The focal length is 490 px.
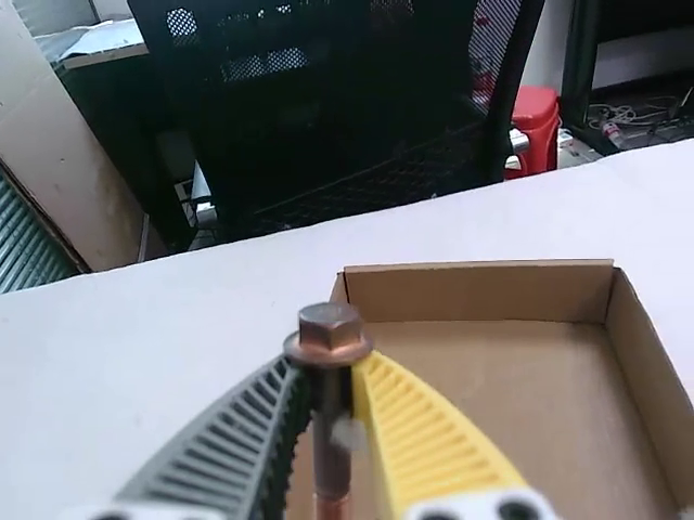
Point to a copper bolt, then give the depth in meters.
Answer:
(328, 338), 0.117 meters

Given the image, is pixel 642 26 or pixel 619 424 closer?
pixel 619 424

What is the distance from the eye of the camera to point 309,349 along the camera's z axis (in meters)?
0.119

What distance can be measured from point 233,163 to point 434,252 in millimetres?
333

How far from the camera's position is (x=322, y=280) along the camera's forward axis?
1.185 feet

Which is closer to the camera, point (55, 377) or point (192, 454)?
point (192, 454)

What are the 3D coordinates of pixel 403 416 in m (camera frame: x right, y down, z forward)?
(0.012, 0.032, 0.101)

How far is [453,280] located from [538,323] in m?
0.060

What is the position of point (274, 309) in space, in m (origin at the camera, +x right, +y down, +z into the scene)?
(-0.050, 0.035, 0.341)

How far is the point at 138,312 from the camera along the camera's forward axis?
1.173 feet

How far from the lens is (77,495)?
9.62 inches

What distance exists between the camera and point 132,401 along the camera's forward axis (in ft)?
0.951

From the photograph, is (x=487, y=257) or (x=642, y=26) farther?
(x=642, y=26)

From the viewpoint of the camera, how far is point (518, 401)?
0.829ft

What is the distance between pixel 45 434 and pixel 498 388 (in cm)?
25.4

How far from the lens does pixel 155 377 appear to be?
0.303m

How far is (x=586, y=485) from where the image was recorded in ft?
0.713

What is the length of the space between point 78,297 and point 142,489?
0.348m
